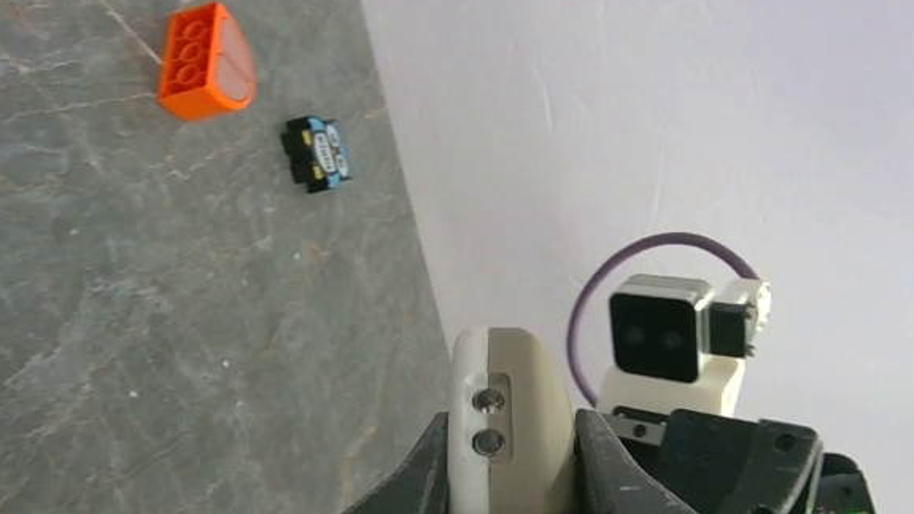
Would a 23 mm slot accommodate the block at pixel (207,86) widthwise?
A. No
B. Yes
A

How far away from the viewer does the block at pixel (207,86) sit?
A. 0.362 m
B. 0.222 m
A

